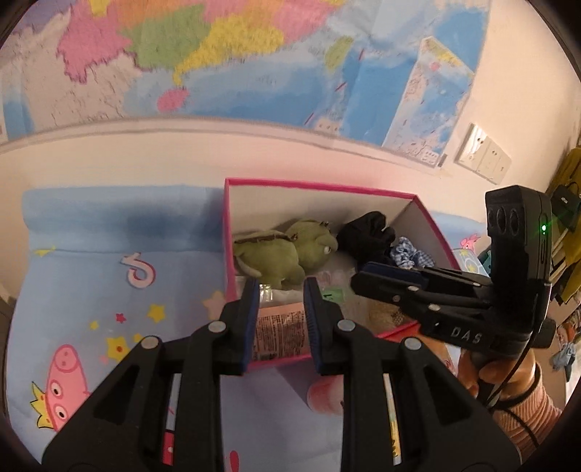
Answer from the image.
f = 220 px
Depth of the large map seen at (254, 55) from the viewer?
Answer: 17.6 centimeters
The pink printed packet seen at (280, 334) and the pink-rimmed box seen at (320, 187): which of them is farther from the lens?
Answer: The pink-rimmed box
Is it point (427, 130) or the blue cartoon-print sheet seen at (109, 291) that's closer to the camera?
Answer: The blue cartoon-print sheet seen at (109, 291)
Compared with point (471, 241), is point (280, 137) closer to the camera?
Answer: Yes
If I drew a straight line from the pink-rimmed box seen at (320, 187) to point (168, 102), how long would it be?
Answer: 19.9 centimeters
